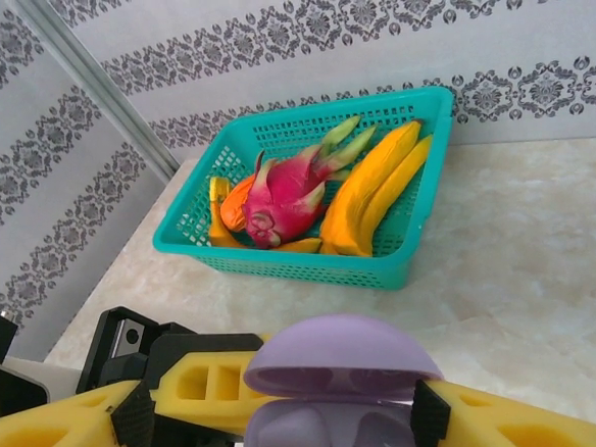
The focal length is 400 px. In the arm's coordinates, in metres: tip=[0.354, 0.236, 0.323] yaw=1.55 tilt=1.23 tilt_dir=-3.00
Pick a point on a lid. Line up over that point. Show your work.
Lid: at (343, 357)
Spot straight below the gripper: (304, 418)
Error right in the picture ≈ 0.017 m
Error up in the picture ≈ 0.006 m
Picture right, in the arm's axes = (cos(yaw), sin(yaw)) = (cos(1.55), sin(1.55)) = (0.021, 1.000)
Picture up, in the arm's axes = (-sin(yaw), cos(yaw)) = (-1.000, 0.021)
Move = error right × picture right + error up × picture up = 0.017 × (0.021, 1.000) + 0.006 × (-1.000, 0.021) = (-0.006, 0.017) m
New position = tip + move = (0.354, 0.236) + (-0.006, 0.017) = (0.348, 0.253) m
Length of the move = √((-0.006)² + 0.017²) = 0.018 m
Already lined up (within 0.02 m)? 0.018 < 0.02, so yes
